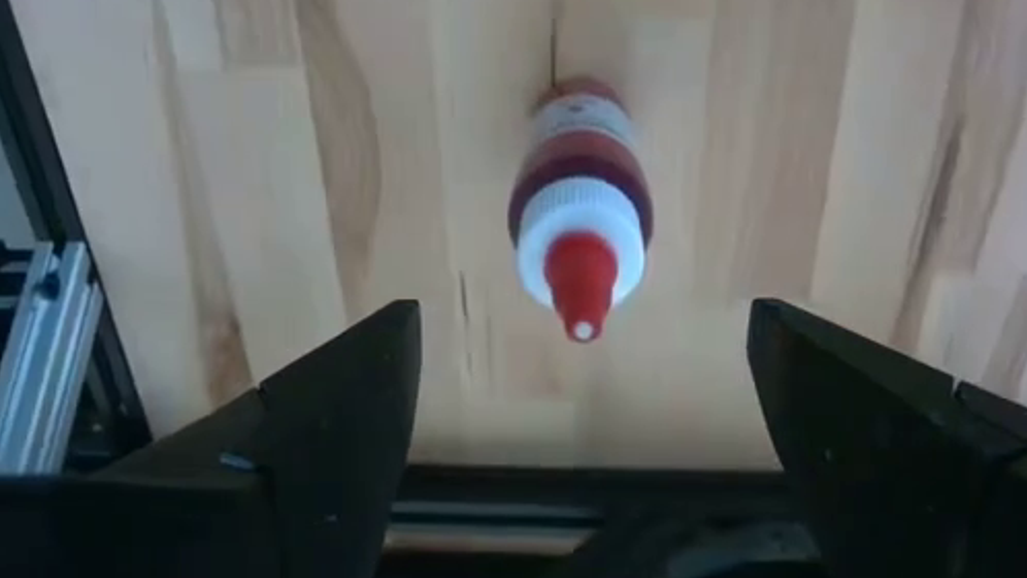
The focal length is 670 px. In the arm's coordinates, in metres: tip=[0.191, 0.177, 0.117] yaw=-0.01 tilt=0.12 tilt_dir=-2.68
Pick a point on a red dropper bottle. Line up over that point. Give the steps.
Red dropper bottle: at (580, 211)
Where the gripper would land: (605, 286)
Gap right in the picture: about -0.006 m
Gap up in the picture: about 0.007 m
Picture right, in the arm's axes = (cos(yaw), sin(yaw)) = (cos(-0.01), sin(-0.01)) = (1.000, -0.010)
Picture up, in the arm's axes = (-sin(yaw), cos(yaw)) = (0.010, 1.000)
Move = gap right * picture right + gap up * picture up = -0.006 * (1.000, -0.010) + 0.007 * (0.010, 1.000) = (-0.006, 0.007) m
New position = tip + move = (0.191, 0.177) + (-0.006, 0.007) = (0.185, 0.184) m
Length of the move = sqrt((-0.006)^2 + 0.007^2) = 0.009 m
Already lined up (within 0.02 m)? 0.009 < 0.02, so yes
